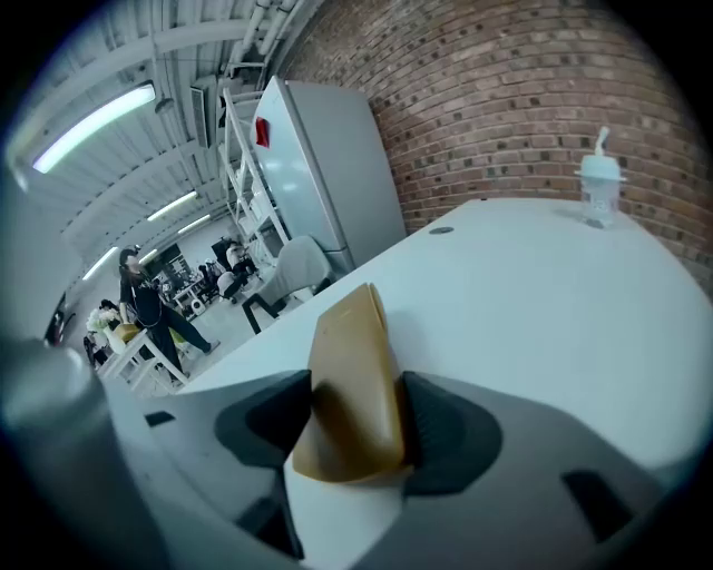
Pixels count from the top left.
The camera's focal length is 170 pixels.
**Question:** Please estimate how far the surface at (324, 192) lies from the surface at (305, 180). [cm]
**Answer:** 10.2 cm

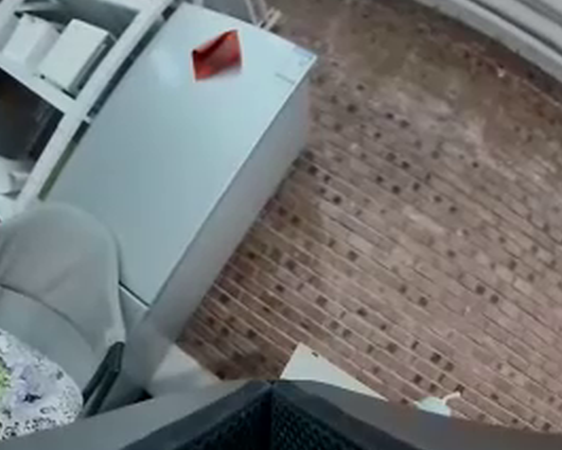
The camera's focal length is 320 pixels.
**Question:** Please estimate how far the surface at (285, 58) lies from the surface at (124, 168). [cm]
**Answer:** 58.8 cm

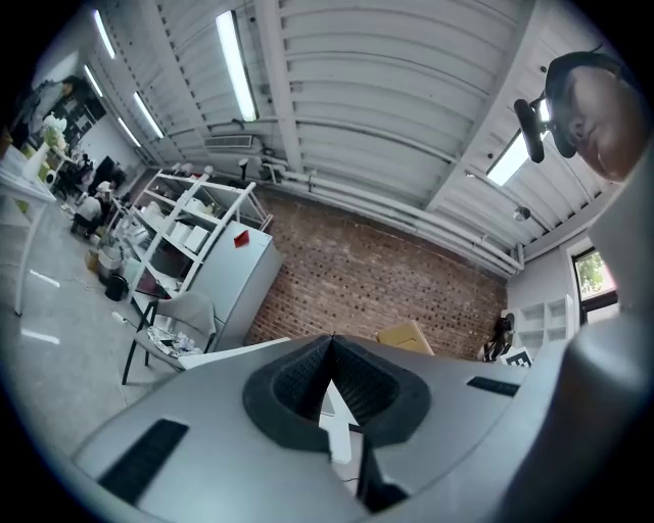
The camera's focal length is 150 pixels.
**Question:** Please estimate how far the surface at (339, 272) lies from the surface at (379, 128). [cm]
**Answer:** 177.3 cm

